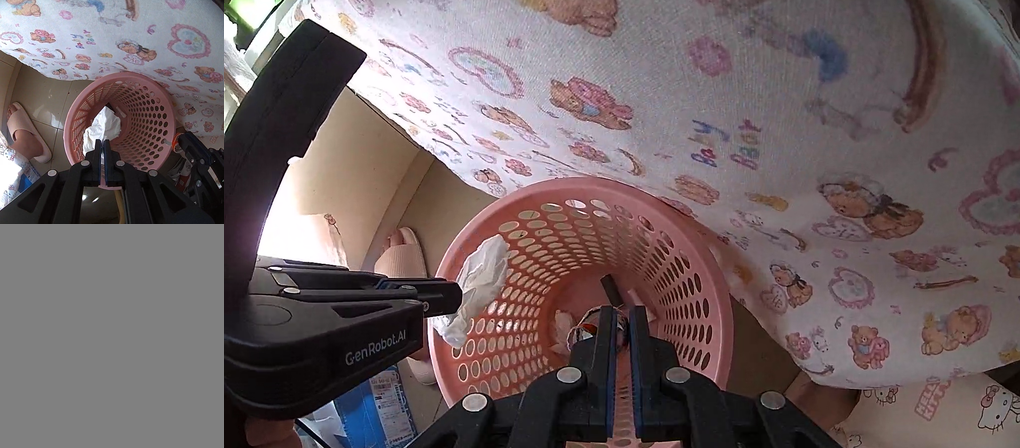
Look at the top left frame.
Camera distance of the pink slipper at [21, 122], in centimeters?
Roughly 27.3 centimeters.

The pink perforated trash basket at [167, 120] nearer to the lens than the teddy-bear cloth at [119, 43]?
No

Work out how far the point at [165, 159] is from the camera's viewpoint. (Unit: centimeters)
Close to 21.6 centimeters.

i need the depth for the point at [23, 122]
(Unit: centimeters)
Depth: 27.8 centimeters.

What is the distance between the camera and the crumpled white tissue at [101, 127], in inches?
5.2 inches.

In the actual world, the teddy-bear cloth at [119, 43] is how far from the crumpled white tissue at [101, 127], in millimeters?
My estimate is 98 millimeters.

